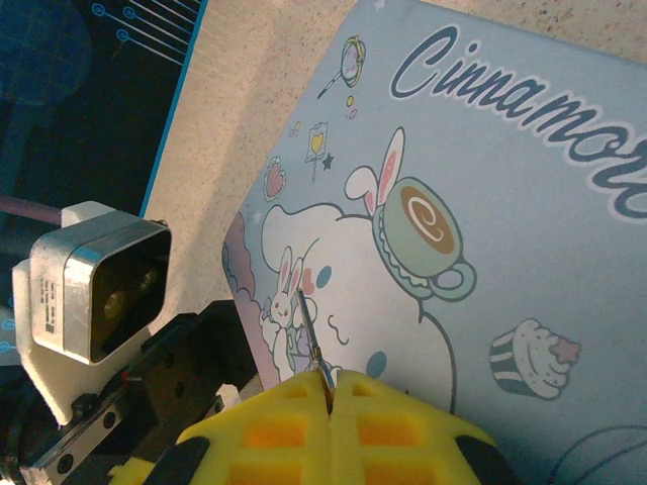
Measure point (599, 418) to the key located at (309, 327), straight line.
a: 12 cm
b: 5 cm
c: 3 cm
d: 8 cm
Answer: d
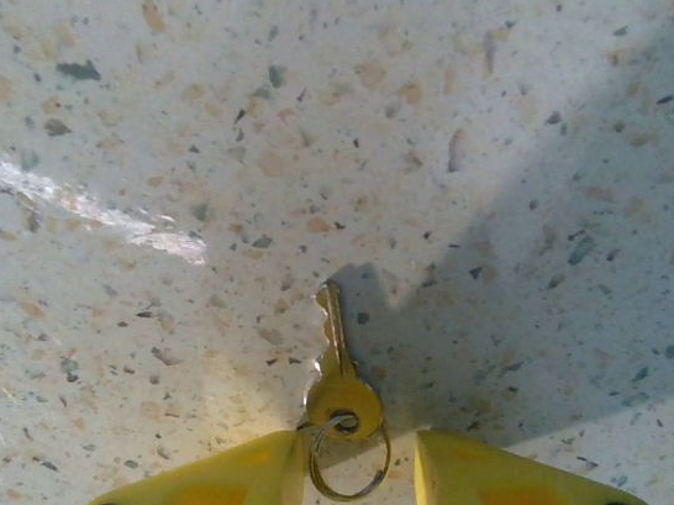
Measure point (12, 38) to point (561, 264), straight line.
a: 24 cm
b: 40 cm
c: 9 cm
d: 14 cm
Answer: c
